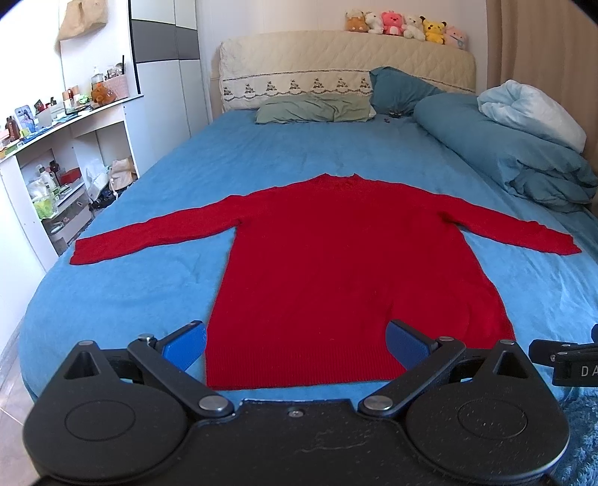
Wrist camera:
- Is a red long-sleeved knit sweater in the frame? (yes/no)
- yes
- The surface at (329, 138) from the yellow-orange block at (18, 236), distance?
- not in view
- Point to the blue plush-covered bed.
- (123, 284)
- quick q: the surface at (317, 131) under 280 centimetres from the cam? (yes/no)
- yes
